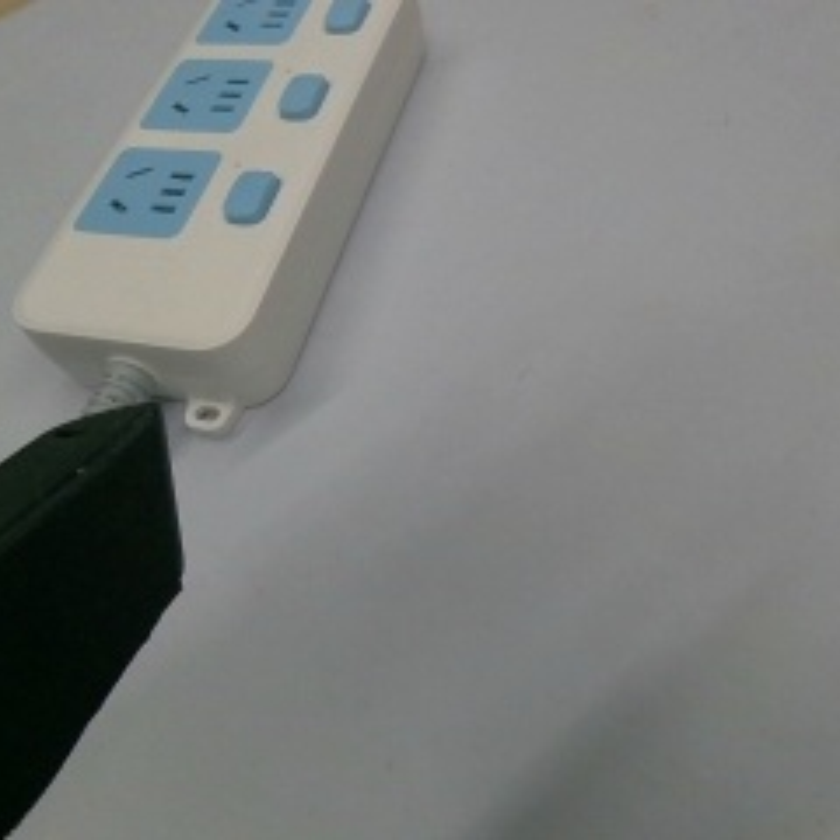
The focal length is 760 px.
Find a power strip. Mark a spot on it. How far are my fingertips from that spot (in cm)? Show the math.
Where the fingertips would meet: at (558, 434), depth ≈ 11.2 cm
Power strip: at (176, 281), depth ≈ 19.5 cm
Forward = object depth - fingertip depth = 19.5 - 11.2 = 8.3 cm
Right of the fingertips ≈ -9.1 cm
Down from the fingertips ≈ -3.8 cm
Distance = √(forward² + right² + down²) = √(8.3² + (-9.1)² + (-3.8)²) = 12.9 cm
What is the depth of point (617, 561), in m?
0.172
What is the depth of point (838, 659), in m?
0.155
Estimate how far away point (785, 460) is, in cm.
17.9
